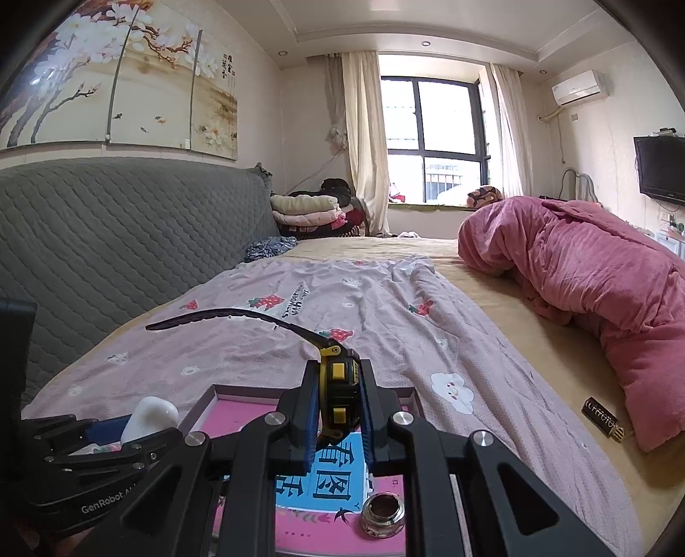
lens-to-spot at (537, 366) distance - 15.2 in.
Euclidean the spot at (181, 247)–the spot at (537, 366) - 46.9 in.
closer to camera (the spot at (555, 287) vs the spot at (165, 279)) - The spot at (555, 287).
